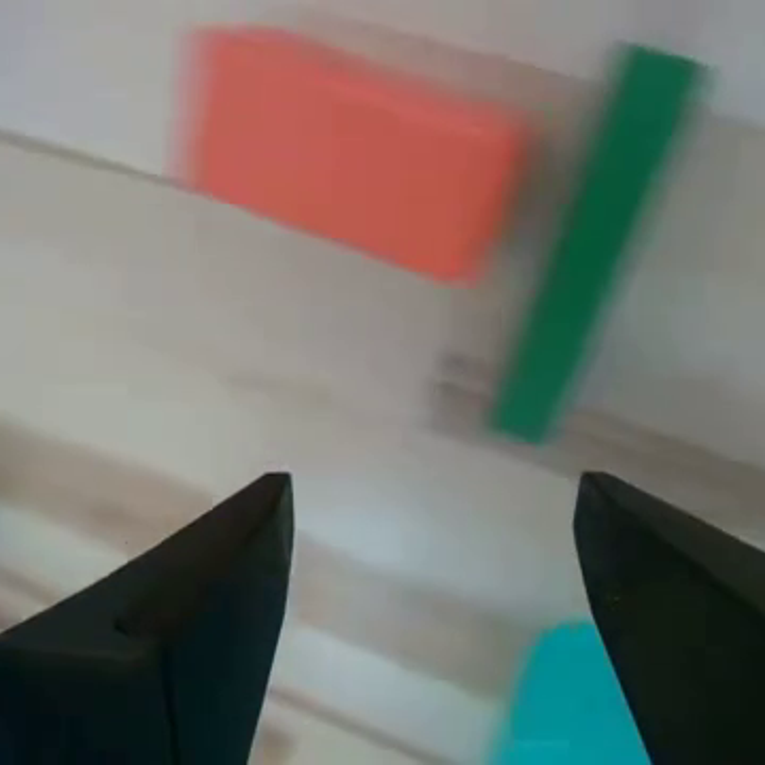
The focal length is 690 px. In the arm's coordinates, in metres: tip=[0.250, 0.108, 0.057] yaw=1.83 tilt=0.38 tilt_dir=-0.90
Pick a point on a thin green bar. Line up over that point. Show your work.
Thin green bar: pixel (596, 241)
Where the gripper would land: (492, 394)
Error right in the image ≈ 0.016 m
Error up in the image ≈ 0.033 m
Image right, in the arm's axes = (cos(yaw), sin(yaw)) = (cos(1.83), sin(1.83)) = (-0.256, 0.967)
Image up, in the arm's axes = (-sin(yaw), cos(yaw)) = (-0.967, -0.256)
Move = error right × image right + error up × image up = 0.016 × (-0.256, 0.967) + 0.033 × (-0.967, -0.256) = (-0.036, 0.007) m
Target = tip + move = (0.250, 0.108) + (-0.036, 0.007) = (0.214, 0.115) m
Length of the move = √((-0.036)² + 0.007²) = 0.037 m
Lined up already (within 0.02 m)? 0.037 ≥ 0.02, so no
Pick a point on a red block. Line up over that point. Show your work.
Red block: pixel (349, 147)
Where the gripper would land: (492, 394)
Error right in the image ≈ -0.027 m
Error up in the image ≈ 0.047 m
Image right, in the arm's axes = (cos(yaw), sin(yaw)) = (cos(1.83), sin(1.83)) = (-0.256, 0.967)
Image up, in the arm's axes = (-sin(yaw), cos(yaw)) = (-0.967, -0.256)
Move = error right × image right + error up × image up = -0.027 × (-0.256, 0.967) + 0.047 × (-0.967, -0.256) = (-0.039, -0.038) m
Target = tip + move = (0.250, 0.108) + (-0.039, -0.038) = (0.211, 0.070) m
Length of the move = √((-0.039)² + (-0.038)²) = 0.054 m
Lined up already (within 0.02 m)? 0.054 ≥ 0.02, so no
